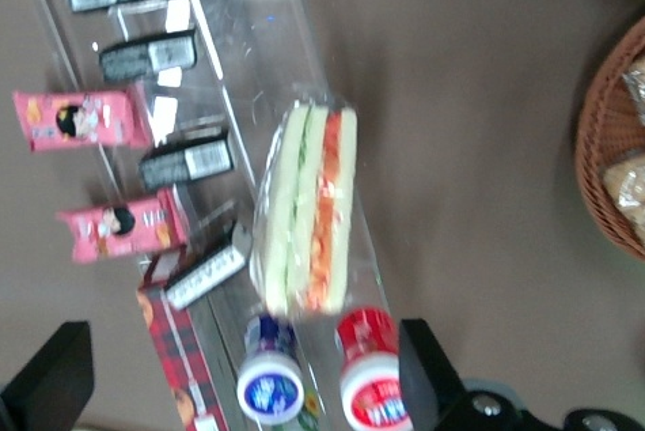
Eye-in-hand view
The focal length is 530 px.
For a time-of-flight sensor at the lens, would the pink packet at pixel [94, 117] or the sandwich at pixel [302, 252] return its echo earlier? Answer the pink packet at pixel [94, 117] or the sandwich. Answer: the sandwich
In a depth map where nearer surfaces are rendered brighter, which of the pink packet at pixel [94, 117] or the sandwich would appear darker? Answer: the pink packet
When the sandwich is spotted before the pink packet at pixel [94, 117] during a straight side-to-side glance across the photo, toward which side, left or right, is the glance moving? Answer: left
Sweeping your eyes across the image from right to left, which do you reach first, the pink packet at pixel [94, 117] or the sandwich? Answer: the sandwich
If you crop this photo from the bottom edge upward, is the sandwich the last of the two to be cut away, compared with the pink packet at pixel [94, 117]? Answer: no
